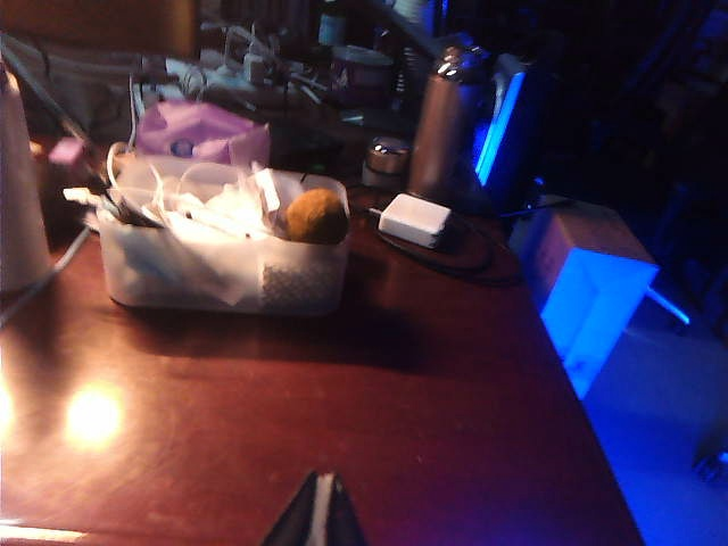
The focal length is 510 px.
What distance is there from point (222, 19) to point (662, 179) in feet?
5.246

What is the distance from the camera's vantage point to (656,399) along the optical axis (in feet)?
5.454

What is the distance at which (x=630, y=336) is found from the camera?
75.71 inches

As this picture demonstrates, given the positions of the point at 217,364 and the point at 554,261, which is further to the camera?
the point at 554,261

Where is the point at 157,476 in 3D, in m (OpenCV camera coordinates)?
(-0.143, 0.134, 0.345)

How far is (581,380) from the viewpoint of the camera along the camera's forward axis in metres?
0.790

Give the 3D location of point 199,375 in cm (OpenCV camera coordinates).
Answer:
(-14.2, 8.3, 42.3)

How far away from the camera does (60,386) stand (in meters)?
0.391

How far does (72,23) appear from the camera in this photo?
64.7cm

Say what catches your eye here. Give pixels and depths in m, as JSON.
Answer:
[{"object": "kiwi", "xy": [315, 217], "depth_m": 0.462}, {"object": "box", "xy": [217, 279], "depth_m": 0.472}]

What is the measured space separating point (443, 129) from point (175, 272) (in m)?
0.406

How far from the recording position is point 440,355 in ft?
1.633

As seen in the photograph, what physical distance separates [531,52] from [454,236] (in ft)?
1.731

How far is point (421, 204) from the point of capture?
0.705 m

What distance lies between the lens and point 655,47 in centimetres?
226.2

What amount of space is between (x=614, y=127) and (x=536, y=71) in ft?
4.759

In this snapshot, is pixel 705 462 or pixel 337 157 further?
pixel 705 462

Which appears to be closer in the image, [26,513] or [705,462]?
[26,513]
